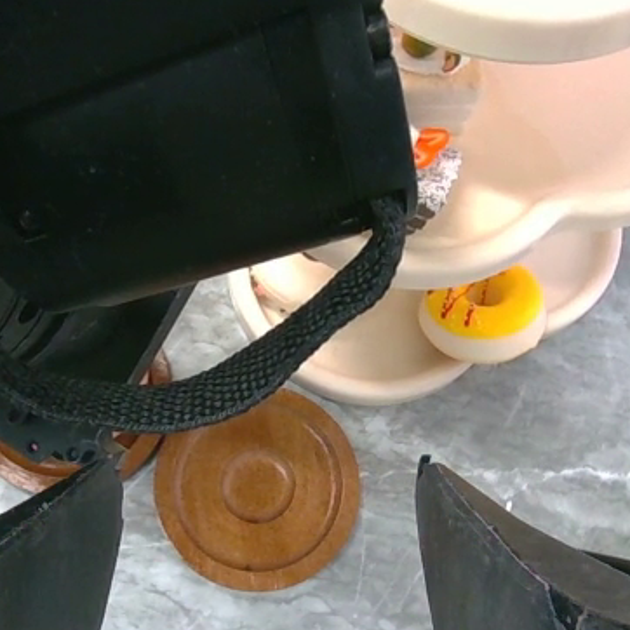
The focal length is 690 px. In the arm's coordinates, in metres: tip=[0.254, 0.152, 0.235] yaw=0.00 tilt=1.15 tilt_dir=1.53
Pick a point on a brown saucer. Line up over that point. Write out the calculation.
Brown saucer: pixel (256, 491)
Going straight down, the gripper lands at: (249, 538)
Error right in the picture ≈ 0.004 m
Error up in the picture ≈ 0.025 m
Picture right, in the arm's axes = (cos(yaw), sin(yaw)) = (cos(0.00), sin(0.00)) = (1.000, 0.000)
Picture up, in the arm's axes = (-sin(yaw), cos(yaw)) = (0.000, 1.000)
Move = error right × picture right + error up × picture up = 0.004 × (1.000, 0.000) + 0.025 × (0.000, 1.000) = (0.004, 0.025) m
New position = tip + move = (0.254, 0.152) + (0.004, 0.025) = (0.258, 0.177) m
Length of the move = √(0.004² + 0.025²) = 0.025 m
Lined up before the move (within 0.02 m)? 0.025 ≥ 0.02, so no
